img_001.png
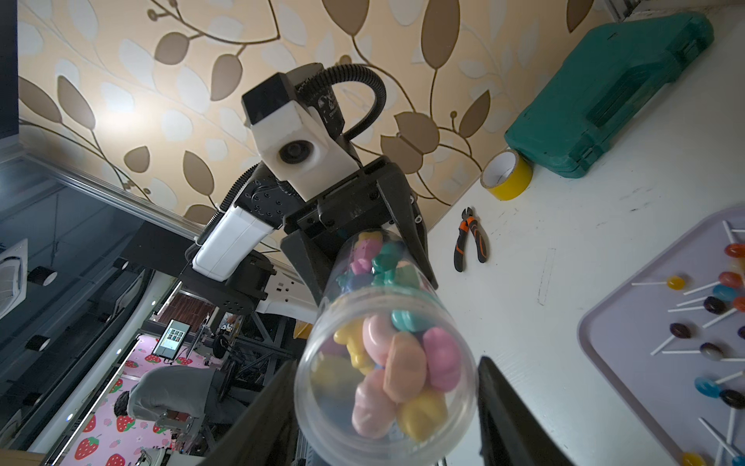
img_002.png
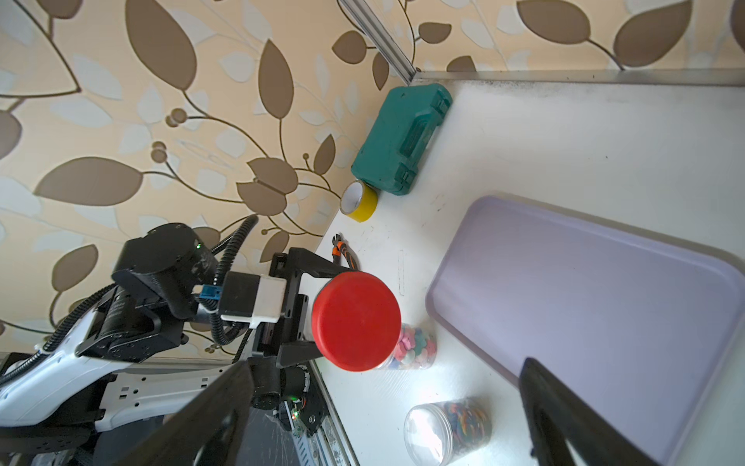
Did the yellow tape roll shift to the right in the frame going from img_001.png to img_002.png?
No.
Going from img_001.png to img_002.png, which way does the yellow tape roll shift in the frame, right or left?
Left.
